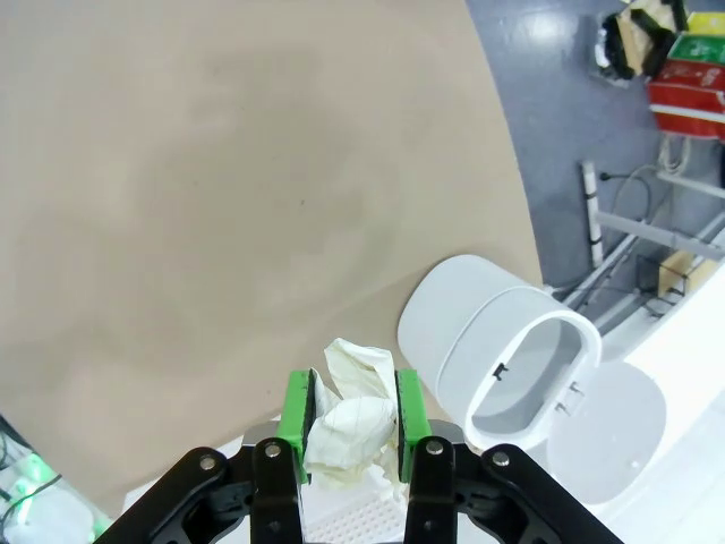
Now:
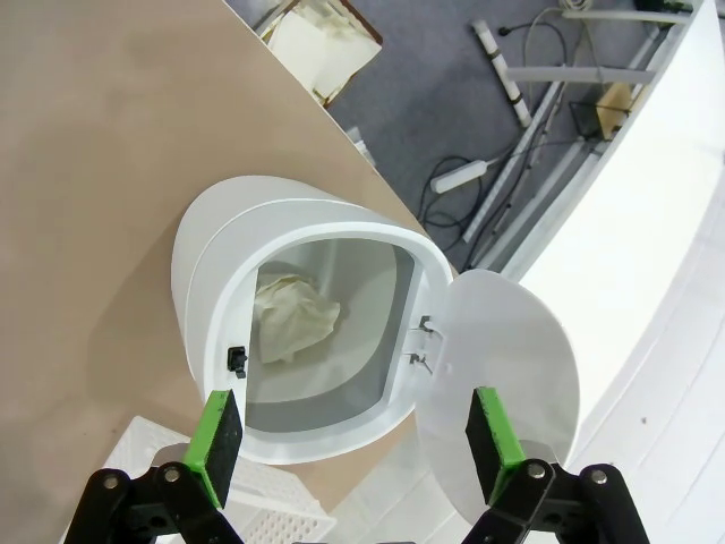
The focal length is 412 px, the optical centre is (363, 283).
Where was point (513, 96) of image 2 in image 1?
[594, 237]
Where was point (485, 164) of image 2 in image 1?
[551, 290]
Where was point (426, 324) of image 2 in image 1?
[575, 386]
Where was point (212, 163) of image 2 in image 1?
[463, 240]
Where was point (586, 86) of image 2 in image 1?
[656, 245]
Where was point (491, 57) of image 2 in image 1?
[587, 197]
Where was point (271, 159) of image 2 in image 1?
[494, 251]
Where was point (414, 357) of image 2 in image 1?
[559, 404]
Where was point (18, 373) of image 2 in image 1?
[244, 324]
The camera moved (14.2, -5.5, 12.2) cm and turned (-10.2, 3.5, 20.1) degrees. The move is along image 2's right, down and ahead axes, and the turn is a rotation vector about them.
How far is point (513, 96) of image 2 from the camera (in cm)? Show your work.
Same point in image 1: (594, 237)
Lens distortion: too large to triangulate
Depth ≈ 147.2 cm
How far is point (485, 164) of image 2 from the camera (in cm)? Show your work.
Same point in image 1: (551, 290)
Lens distortion: too large to triangulate
Depth ≈ 151.8 cm
